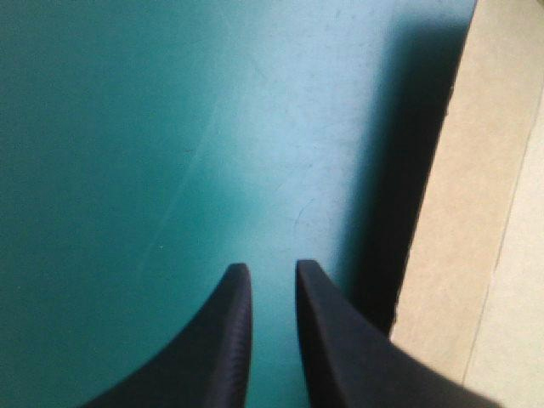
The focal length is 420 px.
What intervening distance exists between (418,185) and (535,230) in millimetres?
89

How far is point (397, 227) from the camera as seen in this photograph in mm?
268

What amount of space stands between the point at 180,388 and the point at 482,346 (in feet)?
0.936

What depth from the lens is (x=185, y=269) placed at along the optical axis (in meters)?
0.250

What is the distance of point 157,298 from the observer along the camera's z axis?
0.817 ft

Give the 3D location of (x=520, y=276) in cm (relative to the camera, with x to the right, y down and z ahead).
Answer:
(16.9, 6.3, 28.6)

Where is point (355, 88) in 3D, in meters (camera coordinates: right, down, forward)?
(0.053, -0.057, 0.255)

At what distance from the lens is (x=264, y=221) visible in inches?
10.03

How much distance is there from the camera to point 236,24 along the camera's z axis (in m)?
0.241

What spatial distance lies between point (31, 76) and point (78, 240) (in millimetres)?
93

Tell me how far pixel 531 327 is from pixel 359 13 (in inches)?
9.46

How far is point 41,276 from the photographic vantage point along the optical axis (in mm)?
237

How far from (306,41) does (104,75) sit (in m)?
0.116

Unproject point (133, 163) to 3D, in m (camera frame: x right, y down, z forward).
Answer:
(-0.077, -0.011, 0.240)

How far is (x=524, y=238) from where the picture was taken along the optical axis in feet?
0.928

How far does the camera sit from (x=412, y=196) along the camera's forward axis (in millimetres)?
268

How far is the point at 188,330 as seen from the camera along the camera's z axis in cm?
8.3

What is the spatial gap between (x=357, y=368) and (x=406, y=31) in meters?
0.235
